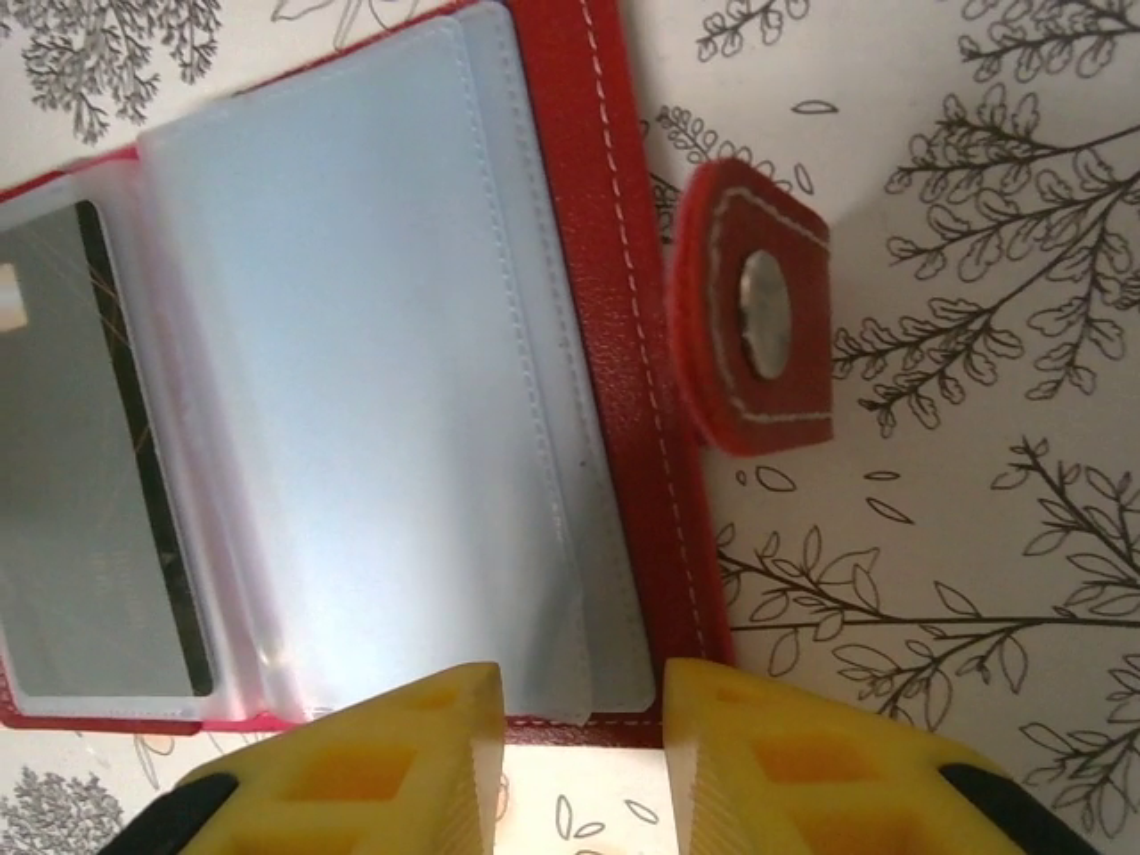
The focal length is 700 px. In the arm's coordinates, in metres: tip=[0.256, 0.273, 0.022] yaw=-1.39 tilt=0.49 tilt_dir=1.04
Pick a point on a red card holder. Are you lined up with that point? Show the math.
Red card holder: at (579, 97)
Spot straight below the gripper: (606, 663)
Gap right in the image ≈ -0.001 m
Gap up in the image ≈ 0.078 m
Image right, in the arm's axes = (cos(yaw), sin(yaw)) = (cos(-1.39), sin(-1.39)) = (0.180, -0.984)
Image up, in the arm's axes = (-sin(yaw), cos(yaw)) = (0.984, 0.180)
Move = gap right * image right + gap up * image up = -0.001 * (0.180, -0.984) + 0.078 * (0.984, 0.180) = (0.077, 0.015) m
New position = tip + move = (0.256, 0.273) + (0.077, 0.015) = (0.333, 0.288) m
Distance to move = sqrt(0.077^2 + 0.015^2) = 0.078 m
Lined up (within 0.02 m)? 0.078 >= 0.02, so no
